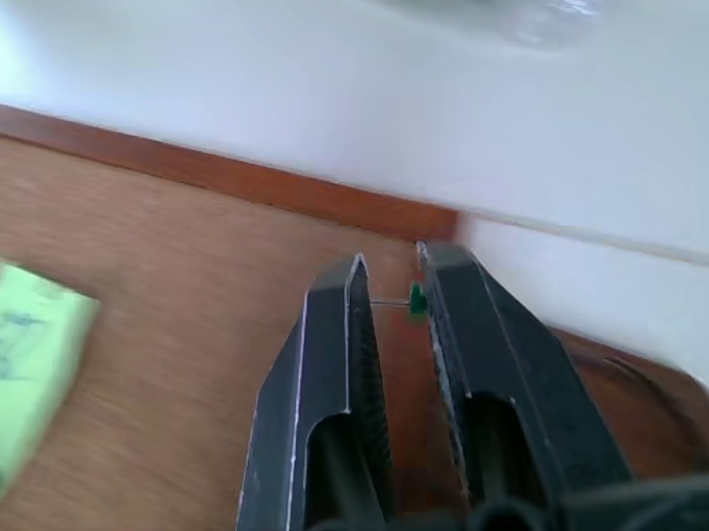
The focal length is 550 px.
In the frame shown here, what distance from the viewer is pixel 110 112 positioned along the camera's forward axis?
24.4 cm

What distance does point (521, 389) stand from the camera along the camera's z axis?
0.065 meters

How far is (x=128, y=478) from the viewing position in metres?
0.159

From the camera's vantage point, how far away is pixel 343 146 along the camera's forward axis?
0.236 meters

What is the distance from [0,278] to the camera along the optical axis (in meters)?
0.193

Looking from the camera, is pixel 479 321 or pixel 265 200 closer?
pixel 479 321

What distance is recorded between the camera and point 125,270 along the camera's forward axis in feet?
0.641

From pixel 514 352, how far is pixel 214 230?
156 mm

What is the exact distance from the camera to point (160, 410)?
0.554 feet

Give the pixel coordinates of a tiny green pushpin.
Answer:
(416, 299)

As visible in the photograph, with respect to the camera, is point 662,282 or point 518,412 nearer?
point 518,412

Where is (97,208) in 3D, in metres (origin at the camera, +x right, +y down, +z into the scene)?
(-0.103, -0.023, 0.211)

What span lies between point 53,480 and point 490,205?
0.180m

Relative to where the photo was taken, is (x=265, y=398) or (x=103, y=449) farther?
(x=103, y=449)

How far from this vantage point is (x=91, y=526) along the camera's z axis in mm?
152

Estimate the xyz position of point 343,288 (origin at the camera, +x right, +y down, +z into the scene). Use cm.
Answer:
(-0.2, 0.3, 8.5)

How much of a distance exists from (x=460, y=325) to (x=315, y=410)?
2.2 centimetres

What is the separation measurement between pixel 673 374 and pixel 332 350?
146 millimetres
